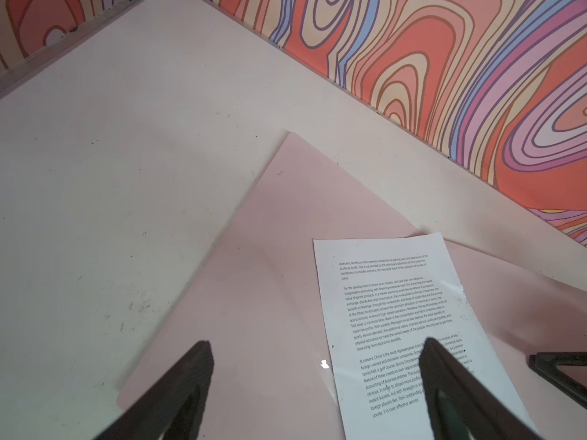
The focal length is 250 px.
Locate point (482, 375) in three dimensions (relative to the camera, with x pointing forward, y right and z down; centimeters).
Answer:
(31.0, 25.1, 19.3)

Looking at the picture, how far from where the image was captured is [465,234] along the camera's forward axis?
413 mm

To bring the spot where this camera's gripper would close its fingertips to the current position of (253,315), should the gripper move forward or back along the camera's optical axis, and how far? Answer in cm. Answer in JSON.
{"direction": "forward", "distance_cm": 15.2}

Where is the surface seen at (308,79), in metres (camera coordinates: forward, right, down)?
(0.428, 0.028, -0.231)

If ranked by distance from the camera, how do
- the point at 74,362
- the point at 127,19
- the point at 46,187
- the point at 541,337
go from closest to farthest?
the point at 74,362, the point at 46,187, the point at 127,19, the point at 541,337

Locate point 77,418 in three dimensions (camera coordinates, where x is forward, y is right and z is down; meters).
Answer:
(0.185, -0.148, 0.128)

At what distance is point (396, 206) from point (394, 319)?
0.164 metres

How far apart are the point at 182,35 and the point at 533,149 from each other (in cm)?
66.5

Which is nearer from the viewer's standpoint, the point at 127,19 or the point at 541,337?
the point at 127,19

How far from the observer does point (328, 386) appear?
244mm

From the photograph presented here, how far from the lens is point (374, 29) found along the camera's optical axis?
401 mm

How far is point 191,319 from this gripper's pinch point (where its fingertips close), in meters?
0.169

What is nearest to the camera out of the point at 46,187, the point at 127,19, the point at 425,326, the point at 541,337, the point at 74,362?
the point at 74,362

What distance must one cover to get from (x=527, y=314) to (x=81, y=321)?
0.592m

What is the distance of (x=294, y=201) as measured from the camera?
316 millimetres

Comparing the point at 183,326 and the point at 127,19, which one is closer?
the point at 183,326

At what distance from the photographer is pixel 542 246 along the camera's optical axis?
0.489 m

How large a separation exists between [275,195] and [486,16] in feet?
1.333

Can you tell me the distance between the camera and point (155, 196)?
0.859 feet

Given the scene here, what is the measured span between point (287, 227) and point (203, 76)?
0.756 ft

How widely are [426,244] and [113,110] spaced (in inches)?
17.23

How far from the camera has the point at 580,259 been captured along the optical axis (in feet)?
1.740

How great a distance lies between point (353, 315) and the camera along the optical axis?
282 mm

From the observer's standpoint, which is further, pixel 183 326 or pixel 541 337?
pixel 541 337

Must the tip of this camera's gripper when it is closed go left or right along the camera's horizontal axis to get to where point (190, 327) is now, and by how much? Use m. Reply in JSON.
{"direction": "left", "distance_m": 0.096}

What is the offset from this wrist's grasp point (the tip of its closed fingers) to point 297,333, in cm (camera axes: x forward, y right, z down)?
(15.9, -0.2, 5.8)

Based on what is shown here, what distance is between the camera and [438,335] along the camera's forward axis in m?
0.310
